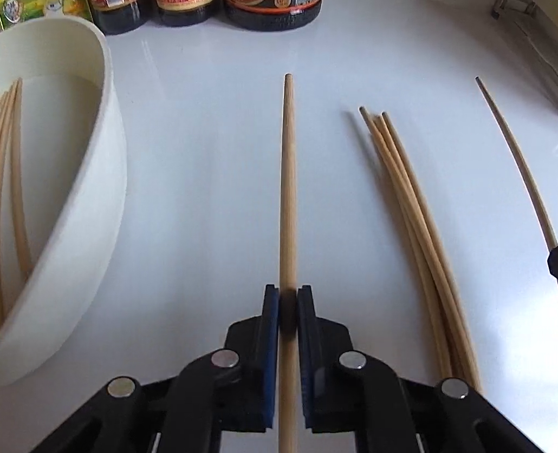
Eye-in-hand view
I need to know which of pixel (138, 332) and pixel (551, 107) is farther from the camera.
Pixel (551, 107).
What distance is pixel (543, 271) from the camera at? (Unit: meters)
0.194 m.
What's the range from the camera to pixel (260, 406)? (Unit: meters)
0.068 m.
Tell me the distance from the camera to pixel (540, 60). (Unit: meters)
0.281 m.
distance from camera to pixel (311, 381)? (Unit: meters)
0.077 m.
Camera-to-pixel (264, 170) range? (Unit: meters)
0.217 m.
Using depth, how far is pixel (551, 107) from pixel (138, 332)? (Unit: meters)
0.451 m.
